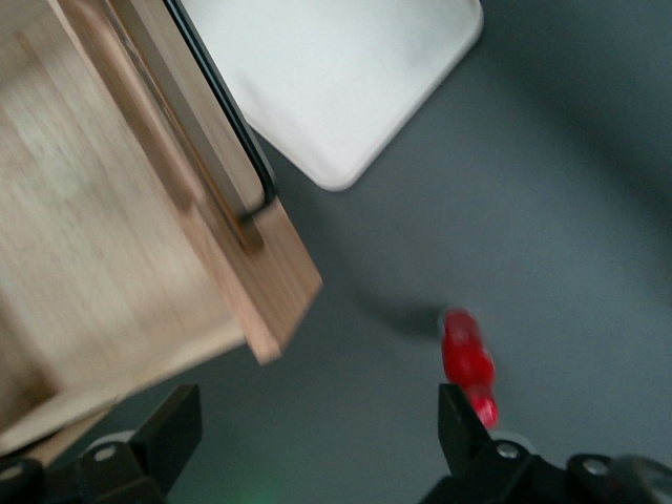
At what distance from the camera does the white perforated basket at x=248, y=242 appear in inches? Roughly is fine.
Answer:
not visible
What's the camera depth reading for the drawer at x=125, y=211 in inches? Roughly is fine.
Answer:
roughly 12 inches
